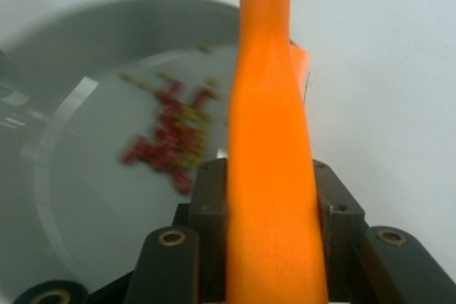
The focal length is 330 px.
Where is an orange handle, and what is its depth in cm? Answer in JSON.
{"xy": [275, 280], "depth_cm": 7.2}
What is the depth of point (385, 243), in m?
0.07
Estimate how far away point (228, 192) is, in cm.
8.6
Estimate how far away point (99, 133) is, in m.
0.18
